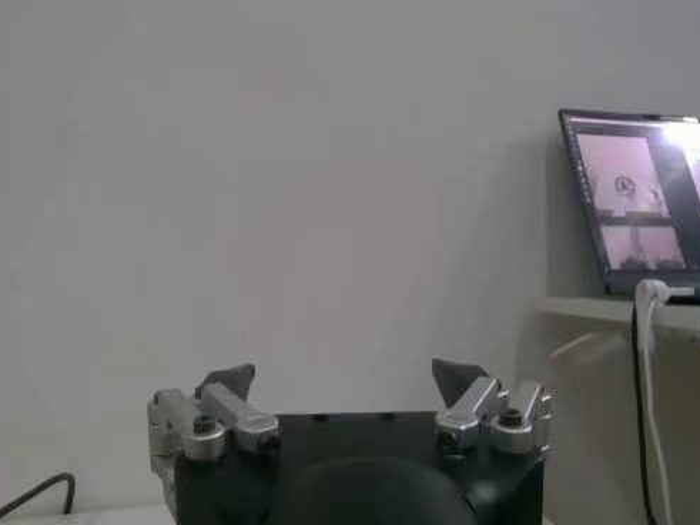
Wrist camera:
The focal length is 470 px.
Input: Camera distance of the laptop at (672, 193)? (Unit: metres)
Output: 0.671 m.
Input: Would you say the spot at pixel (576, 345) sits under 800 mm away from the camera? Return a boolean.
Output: True
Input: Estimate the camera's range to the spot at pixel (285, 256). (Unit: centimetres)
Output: 58.2 cm.
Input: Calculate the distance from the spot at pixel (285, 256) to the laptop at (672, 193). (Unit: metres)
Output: 0.545 m.
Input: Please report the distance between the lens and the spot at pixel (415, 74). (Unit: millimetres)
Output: 643 mm.
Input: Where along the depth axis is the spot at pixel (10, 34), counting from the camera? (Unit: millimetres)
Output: 501 mm.
